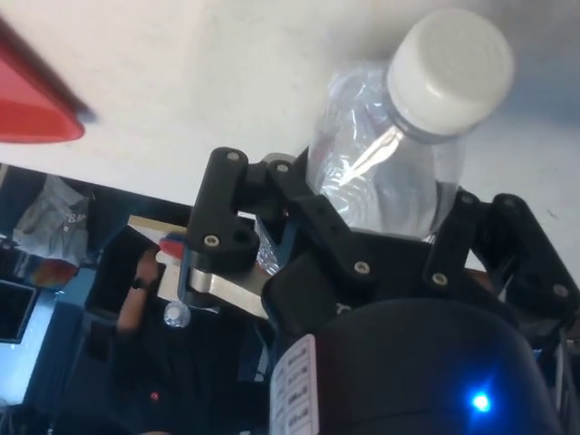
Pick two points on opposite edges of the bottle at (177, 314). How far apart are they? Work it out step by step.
Real size ≈ 7.1 cm
Endpoints: (164, 314), (189, 314)
Apparent size = 189 - 164 = 25 px
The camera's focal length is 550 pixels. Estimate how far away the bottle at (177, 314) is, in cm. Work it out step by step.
Distance = focal length · real size / apparent size = 550 · 7.1 / 25 = 156.2 cm
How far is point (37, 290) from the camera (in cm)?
309.0
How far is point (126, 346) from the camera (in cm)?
201.2
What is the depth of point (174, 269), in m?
1.492
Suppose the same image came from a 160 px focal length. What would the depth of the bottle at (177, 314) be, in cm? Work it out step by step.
Distance = focal length · real size / apparent size = 160 · 7.1 / 25 = 45.4 cm
